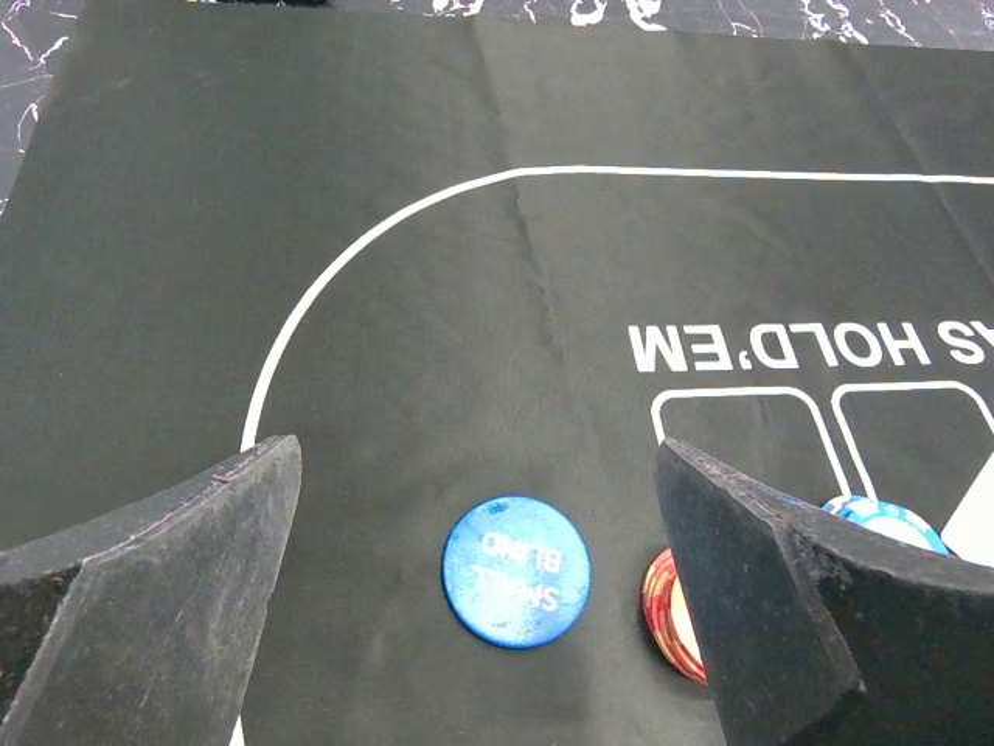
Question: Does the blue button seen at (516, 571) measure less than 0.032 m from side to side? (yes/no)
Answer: No.

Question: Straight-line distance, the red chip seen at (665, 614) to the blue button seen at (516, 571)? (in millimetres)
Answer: 48 mm.

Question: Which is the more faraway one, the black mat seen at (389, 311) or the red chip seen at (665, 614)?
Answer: The black mat.

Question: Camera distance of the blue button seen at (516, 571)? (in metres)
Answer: 0.198 m.

